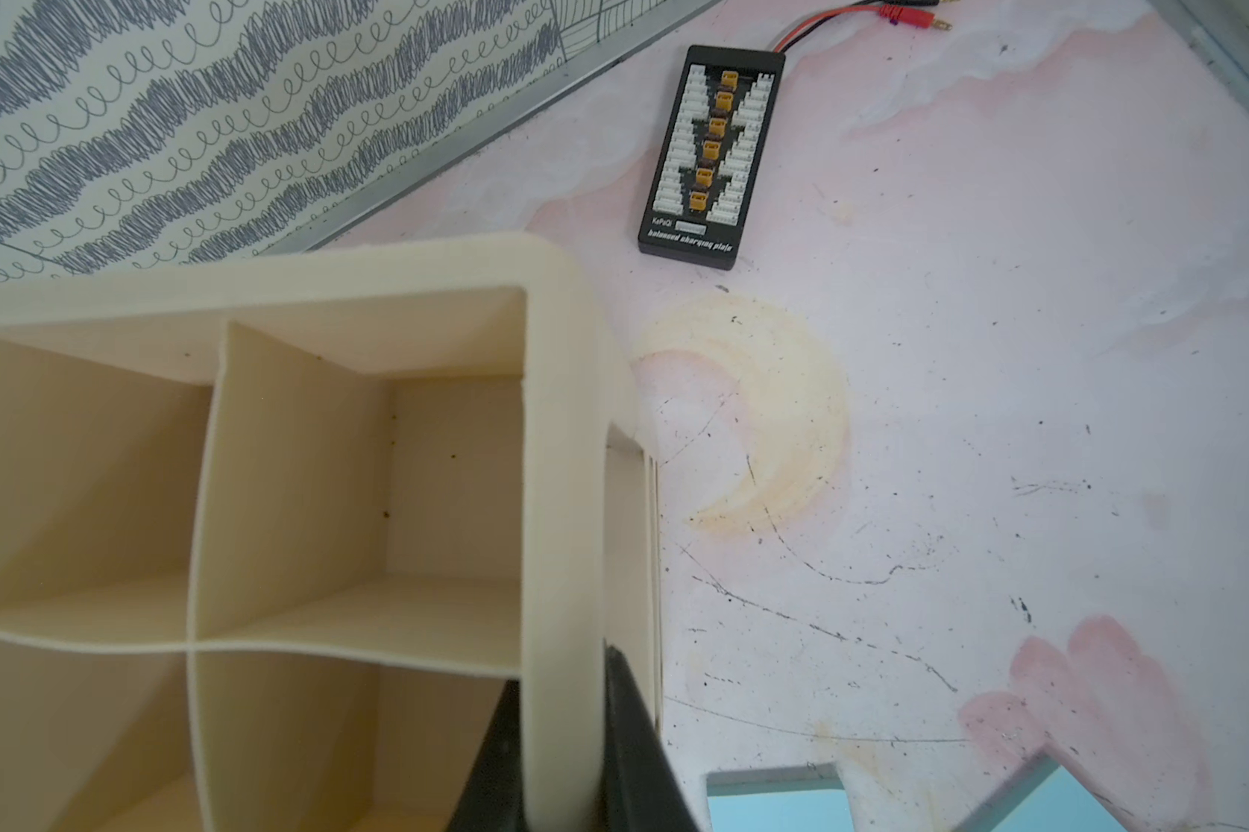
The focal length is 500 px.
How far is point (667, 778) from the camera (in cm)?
6.4
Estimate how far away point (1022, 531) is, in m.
0.290
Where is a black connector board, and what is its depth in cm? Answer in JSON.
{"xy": [696, 213], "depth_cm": 34.7}
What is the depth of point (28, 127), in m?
0.292
